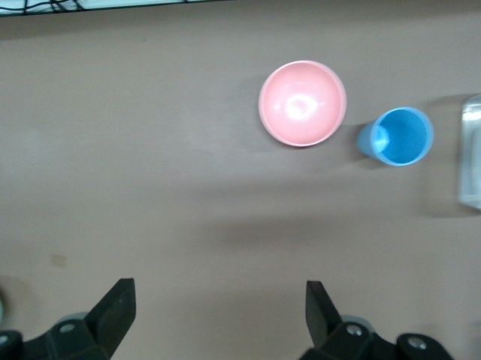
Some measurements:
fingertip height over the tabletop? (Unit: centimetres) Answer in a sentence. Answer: The tool tip's height over the tabletop is 37.6 centimetres.
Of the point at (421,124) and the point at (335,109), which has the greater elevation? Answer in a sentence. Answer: Of the point at (421,124) and the point at (335,109), the point at (421,124) is higher.
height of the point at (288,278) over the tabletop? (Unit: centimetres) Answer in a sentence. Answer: Relative to the tabletop, the height of the point at (288,278) is 0.0 centimetres.
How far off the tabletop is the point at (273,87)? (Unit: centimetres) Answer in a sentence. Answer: The point at (273,87) is 3.6 centimetres above the tabletop.
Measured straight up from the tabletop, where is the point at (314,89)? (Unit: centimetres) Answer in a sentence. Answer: The point at (314,89) is 2.4 centimetres above the tabletop.
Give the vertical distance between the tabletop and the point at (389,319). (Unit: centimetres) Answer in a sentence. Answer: Relative to the tabletop, the height of the point at (389,319) is 0.0 centimetres.
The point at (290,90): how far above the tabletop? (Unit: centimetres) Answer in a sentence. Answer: The point at (290,90) is 1.9 centimetres above the tabletop.
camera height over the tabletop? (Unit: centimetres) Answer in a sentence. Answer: The lens's height over the tabletop is 53.3 centimetres.
